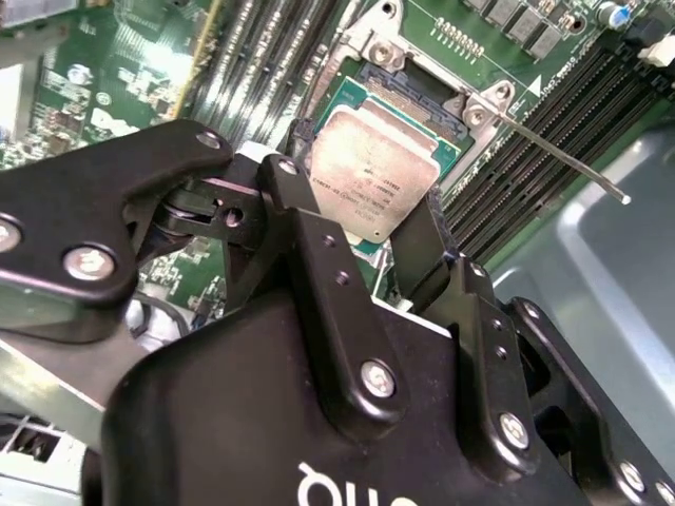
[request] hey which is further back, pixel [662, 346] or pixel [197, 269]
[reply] pixel [197, 269]
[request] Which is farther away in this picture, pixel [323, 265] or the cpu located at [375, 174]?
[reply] the cpu located at [375, 174]
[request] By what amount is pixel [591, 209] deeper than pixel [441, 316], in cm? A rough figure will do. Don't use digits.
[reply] seven centimetres
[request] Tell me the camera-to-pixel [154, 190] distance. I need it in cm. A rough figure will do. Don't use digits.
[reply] nine centimetres
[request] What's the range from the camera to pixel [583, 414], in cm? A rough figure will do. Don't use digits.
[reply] ten centimetres
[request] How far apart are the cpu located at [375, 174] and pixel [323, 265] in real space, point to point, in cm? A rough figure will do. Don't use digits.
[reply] seven centimetres
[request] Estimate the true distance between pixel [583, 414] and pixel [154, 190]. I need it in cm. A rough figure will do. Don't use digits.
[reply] eleven centimetres
